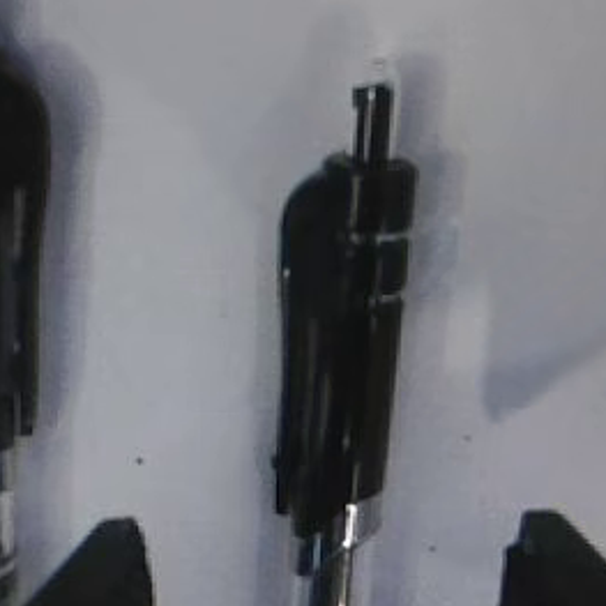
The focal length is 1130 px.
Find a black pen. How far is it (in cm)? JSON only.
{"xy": [344, 222], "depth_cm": 13.4}
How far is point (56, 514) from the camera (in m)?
0.156
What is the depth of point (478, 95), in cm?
13.8
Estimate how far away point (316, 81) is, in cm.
13.8
